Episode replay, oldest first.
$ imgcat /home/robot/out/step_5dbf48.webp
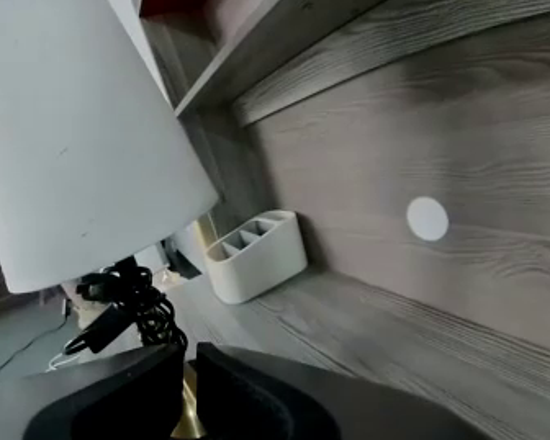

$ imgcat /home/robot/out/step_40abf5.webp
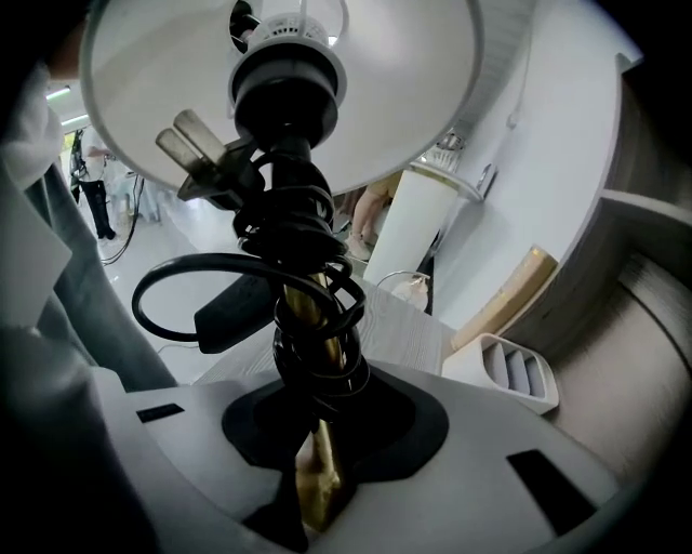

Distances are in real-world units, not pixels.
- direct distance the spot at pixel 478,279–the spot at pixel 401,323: 51.8 centimetres
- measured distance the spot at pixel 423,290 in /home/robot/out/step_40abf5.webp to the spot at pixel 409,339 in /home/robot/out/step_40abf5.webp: 29.7 centimetres
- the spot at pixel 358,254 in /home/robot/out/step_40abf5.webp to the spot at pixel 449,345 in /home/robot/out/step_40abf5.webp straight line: 109.4 centimetres
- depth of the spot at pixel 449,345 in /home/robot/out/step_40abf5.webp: 27.1 centimetres
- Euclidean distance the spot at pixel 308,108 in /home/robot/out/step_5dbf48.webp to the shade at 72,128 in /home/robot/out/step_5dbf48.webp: 31.7 centimetres
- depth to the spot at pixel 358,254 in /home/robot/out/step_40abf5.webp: 131.9 centimetres
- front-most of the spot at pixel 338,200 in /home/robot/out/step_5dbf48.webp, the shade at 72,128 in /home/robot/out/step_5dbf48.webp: the shade at 72,128 in /home/robot/out/step_5dbf48.webp
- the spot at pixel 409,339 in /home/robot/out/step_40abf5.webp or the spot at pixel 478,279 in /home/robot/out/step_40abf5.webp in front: the spot at pixel 409,339 in /home/robot/out/step_40abf5.webp
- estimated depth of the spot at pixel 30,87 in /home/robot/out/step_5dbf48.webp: 6.8 centimetres
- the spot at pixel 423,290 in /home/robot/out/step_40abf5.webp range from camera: 51.4 centimetres
